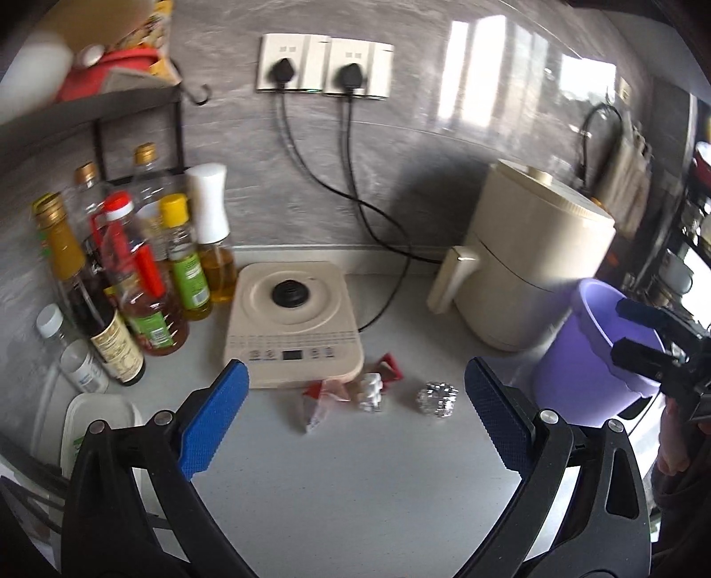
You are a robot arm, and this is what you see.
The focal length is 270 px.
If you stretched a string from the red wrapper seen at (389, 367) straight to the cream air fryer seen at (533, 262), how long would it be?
~22.5 centimetres
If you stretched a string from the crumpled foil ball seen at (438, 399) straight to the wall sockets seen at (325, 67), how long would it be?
~43.4 centimetres
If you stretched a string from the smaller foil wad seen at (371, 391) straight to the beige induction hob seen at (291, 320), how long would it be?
~14.1 centimetres
